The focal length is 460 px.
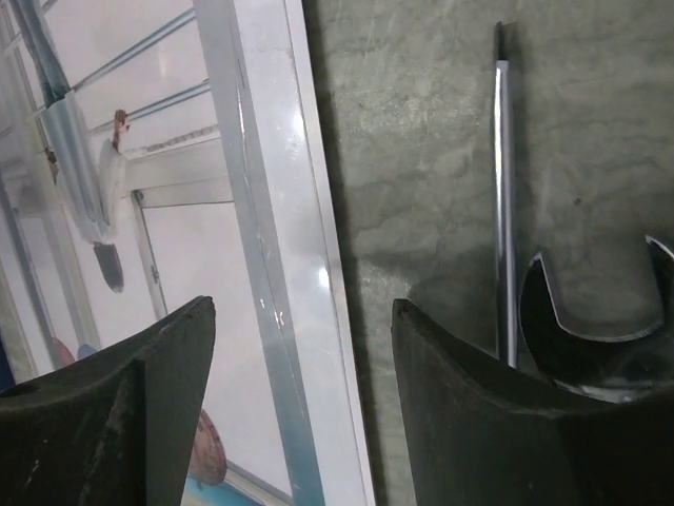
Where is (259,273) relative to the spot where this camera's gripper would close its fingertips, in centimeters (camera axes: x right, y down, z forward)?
(-2.0, -1.0, 3.4)

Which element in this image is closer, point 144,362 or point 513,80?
point 144,362

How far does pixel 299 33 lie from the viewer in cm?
14.2

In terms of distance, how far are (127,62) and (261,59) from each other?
2.92 inches

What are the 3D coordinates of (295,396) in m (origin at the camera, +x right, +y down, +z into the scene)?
(-0.018, 0.061, 0.194)

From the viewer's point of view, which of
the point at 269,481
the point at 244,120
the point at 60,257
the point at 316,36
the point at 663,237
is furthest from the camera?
the point at 60,257

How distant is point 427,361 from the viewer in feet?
0.325

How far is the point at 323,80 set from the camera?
14.7cm

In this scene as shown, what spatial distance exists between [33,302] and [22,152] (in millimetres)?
113

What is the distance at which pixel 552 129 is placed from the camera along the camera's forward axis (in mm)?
117

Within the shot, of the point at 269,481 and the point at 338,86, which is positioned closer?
the point at 338,86

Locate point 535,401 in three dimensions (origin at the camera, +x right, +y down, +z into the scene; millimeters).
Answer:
(30, 22, 70)

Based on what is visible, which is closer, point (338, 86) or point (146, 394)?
point (146, 394)

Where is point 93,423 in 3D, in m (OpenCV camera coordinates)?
(-0.037, 0.026, 0.068)

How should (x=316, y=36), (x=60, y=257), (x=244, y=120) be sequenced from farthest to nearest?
(x=60, y=257) > (x=244, y=120) > (x=316, y=36)

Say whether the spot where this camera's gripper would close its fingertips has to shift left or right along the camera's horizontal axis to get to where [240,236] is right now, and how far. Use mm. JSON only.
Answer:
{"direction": "left", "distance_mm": 27}

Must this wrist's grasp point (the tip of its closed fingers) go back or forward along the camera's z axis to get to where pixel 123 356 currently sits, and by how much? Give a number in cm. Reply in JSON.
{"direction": "back", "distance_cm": 5.7}

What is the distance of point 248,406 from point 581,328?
0.148 m

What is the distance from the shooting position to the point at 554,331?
0.419 feet

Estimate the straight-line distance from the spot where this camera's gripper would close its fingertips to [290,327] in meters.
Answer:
0.037

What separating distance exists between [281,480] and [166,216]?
0.442 feet

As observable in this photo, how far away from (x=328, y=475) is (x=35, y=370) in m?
0.281

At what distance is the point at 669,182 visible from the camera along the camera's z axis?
0.352 feet

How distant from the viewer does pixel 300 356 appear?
0.185 metres

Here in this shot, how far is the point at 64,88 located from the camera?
8.58 inches

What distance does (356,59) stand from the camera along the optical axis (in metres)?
0.139

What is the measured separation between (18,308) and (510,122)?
366mm
